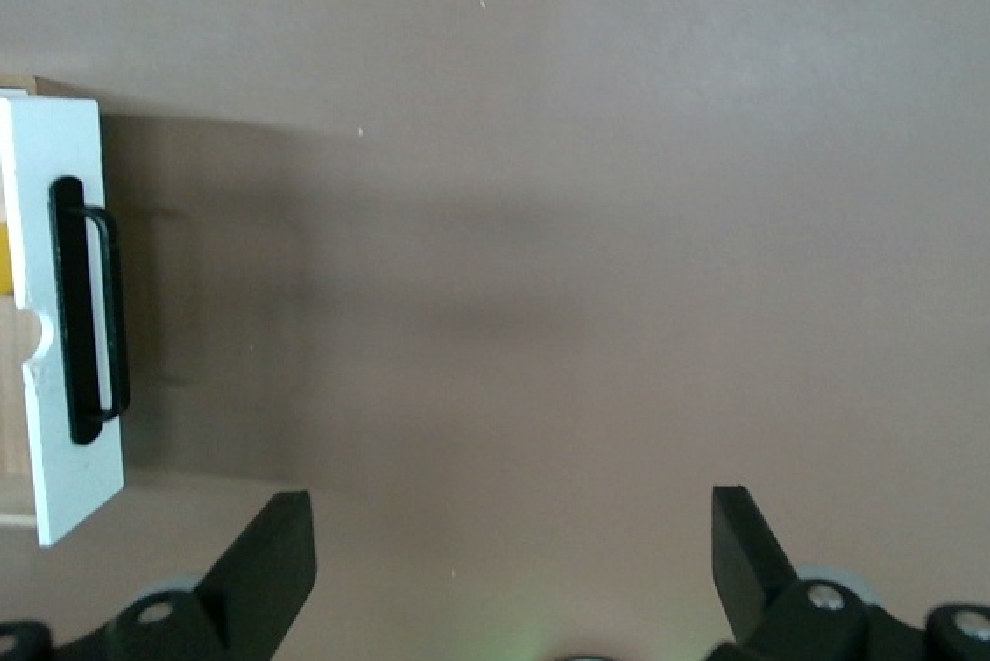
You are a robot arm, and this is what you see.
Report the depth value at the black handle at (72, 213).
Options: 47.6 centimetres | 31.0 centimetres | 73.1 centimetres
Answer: 47.6 centimetres
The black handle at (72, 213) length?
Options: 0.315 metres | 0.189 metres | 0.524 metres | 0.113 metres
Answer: 0.189 metres
